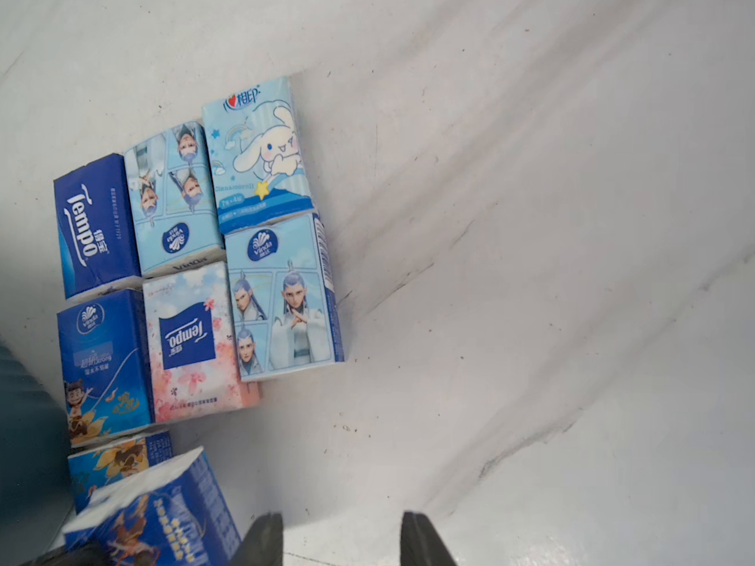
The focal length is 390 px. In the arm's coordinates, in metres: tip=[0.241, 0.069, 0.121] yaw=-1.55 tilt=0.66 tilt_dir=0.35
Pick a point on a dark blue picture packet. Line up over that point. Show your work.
Dark blue picture packet: pixel (161, 538)
Spot straight below the gripper: (392, 454)
Error right in the image ~ -0.068 m
Error up in the image ~ -0.015 m
Image right, in the arm's axes = (cos(yaw), sin(yaw)) = (cos(-1.55), sin(-1.55)) = (0.021, -1.000)
Image up, in the arm's axes = (-sin(yaw), cos(yaw)) = (1.000, 0.021)
Move = error right * image right + error up * image up = -0.068 * (0.021, -1.000) + (-0.015) * (1.000, 0.021) = (-0.016, 0.068) m
Goal = tip + move = (0.241, 0.069) + (-0.016, 0.068) = (0.225, 0.137) m
Distance to move = sqrt((-0.016)**2 + 0.068**2) = 0.070 m
Already lined up (within 0.02 m)? 0.070 >= 0.02, so no
